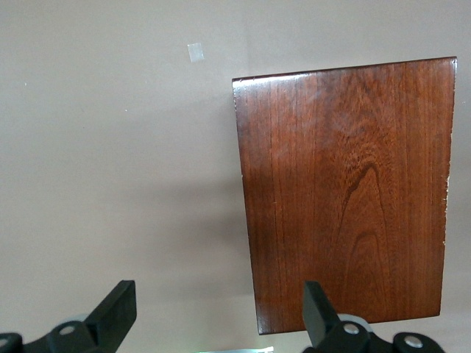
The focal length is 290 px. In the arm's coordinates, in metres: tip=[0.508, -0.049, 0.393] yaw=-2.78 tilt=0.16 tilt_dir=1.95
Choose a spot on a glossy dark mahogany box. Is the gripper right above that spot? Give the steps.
Glossy dark mahogany box: pixel (346, 191)
Going straight down, the gripper lands at: (231, 161)
Offset right in the picture ≈ 0.145 m
Offset up in the picture ≈ -0.003 m
Picture right, in the arm's axes = (cos(yaw), sin(yaw)) = (cos(-2.78), sin(-2.78)) = (-0.935, -0.354)
Picture up, in the arm's axes = (-sin(yaw), cos(yaw)) = (0.354, -0.935)
Move = offset right × picture right + offset up × picture up = 0.145 × (-0.935, -0.354) + (-0.003) × (0.354, -0.935) = (-0.137, -0.049) m
Target = tip + move = (0.508, -0.049) + (-0.137, -0.049) = (0.371, -0.098) m
Distance to move = √((-0.137)² + (-0.049)²) = 0.145 m
Lined up (within 0.02 m)? 0.145 ≥ 0.02, so no
